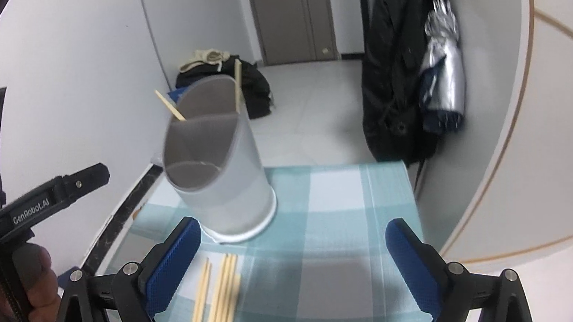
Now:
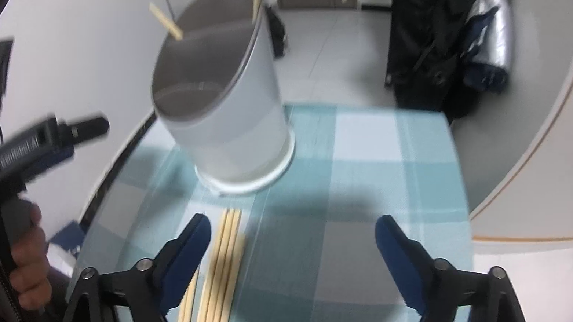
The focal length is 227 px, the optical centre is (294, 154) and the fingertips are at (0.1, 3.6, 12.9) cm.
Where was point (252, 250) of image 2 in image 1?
[247, 284]
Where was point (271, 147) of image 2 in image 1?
[258, 205]
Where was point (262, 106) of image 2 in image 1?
[249, 174]
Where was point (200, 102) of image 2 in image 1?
[202, 177]
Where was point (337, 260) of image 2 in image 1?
[313, 287]
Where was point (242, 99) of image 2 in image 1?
[233, 173]
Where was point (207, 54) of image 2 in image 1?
[203, 135]
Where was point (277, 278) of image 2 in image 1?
[266, 303]
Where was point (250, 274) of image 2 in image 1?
[246, 302]
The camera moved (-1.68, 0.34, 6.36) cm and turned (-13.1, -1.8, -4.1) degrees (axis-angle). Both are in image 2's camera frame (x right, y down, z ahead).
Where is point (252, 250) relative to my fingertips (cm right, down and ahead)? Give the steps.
Match in image 1: (247, 284)
Lens distortion: too large to triangulate
Estimated depth ≈ 18.4 cm
Right of the camera ≈ -3.7 cm
Down from the camera ≈ 8.4 cm
From the fingertips = (right, down, depth) − fingertips = (-3.7, 8.4, 18.4) − (0.1, 3.6, 12.9) = (-3.8, 4.8, 5.5) cm
If I closed now, would that point be between the fingertips? no
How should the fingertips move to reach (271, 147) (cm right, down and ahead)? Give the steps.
Match in image 1: (258, 205)
Lens distortion: small
With the camera's turn undone = (258, 205) rotated by (13.1, 1.8, 4.1) degrees = (264, 150)
Shift in x = 264 − 271 = -7 px, too small to triangulate
Estimated depth ≈ 20.3 cm
Right of the camera = (x − centre x) × depth ÷ focal length = (271 − 294) × 20.3 ÷ 227 = -2.1 cm
Down from the camera = (y − centre y) × depth ÷ focal length = (147 − 154) × 20.3 ÷ 227 = -0.6 cm
From the fingertips = (right, down, depth) − fingertips = (-2.1, -0.6, 20.3) − (0.1, 3.6, 12.9) = (-2.2, -4.2, 7.4) cm
If I closed now, would that point be between the fingertips? no
